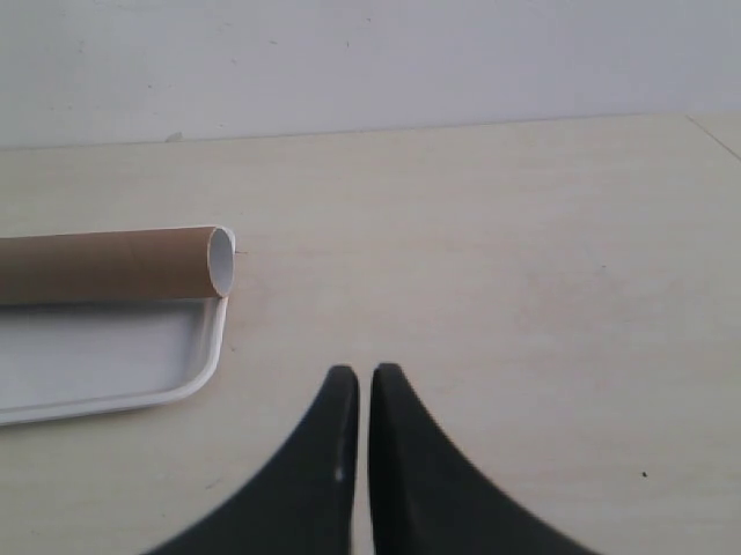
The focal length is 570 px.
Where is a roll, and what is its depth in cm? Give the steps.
Position in the image: (186, 263)
Opposite edges: (115, 233), (118, 300)
Span in pixels = √((118 − 115)² + (300 − 233)²) = 67 px
Actual span ≈ 4.5 cm
Distance from the camera = focal length × actual span / span in pixels = 570 × 4.5 / 67 = 38.3 cm
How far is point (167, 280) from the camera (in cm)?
36.8
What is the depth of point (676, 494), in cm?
26.5
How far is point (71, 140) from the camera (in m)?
0.65
